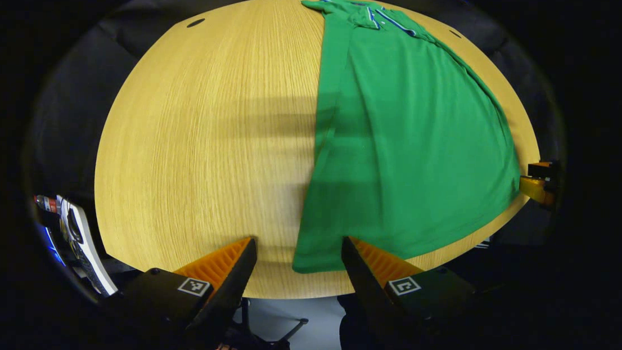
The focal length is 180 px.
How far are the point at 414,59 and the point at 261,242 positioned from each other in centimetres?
34.4

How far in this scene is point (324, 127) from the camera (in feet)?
0.559

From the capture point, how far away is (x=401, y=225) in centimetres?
15.3

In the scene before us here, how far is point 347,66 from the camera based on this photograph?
184mm

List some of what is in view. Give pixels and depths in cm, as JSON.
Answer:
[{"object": "wooden table", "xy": [197, 135], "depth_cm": 16.0}, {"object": "green polo shirt", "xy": [405, 135], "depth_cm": 17.1}]

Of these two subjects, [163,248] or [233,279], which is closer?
[233,279]

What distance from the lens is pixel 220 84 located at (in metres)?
0.172

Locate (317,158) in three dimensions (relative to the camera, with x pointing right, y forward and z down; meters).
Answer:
(0.006, 0.165, -0.017)

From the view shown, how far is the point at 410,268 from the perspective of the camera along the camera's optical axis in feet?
0.289

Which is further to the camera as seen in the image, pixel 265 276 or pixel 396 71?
pixel 396 71

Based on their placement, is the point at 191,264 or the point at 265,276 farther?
the point at 265,276

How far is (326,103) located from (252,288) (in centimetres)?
22.9

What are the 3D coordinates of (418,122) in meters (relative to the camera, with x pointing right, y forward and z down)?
(0.126, 0.174, -0.068)

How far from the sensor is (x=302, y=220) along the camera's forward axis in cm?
15.3

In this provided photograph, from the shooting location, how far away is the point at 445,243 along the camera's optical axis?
14.9 centimetres

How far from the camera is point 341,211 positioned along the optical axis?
15.6cm

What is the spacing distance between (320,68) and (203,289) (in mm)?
255

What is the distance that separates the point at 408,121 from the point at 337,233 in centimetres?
15.4
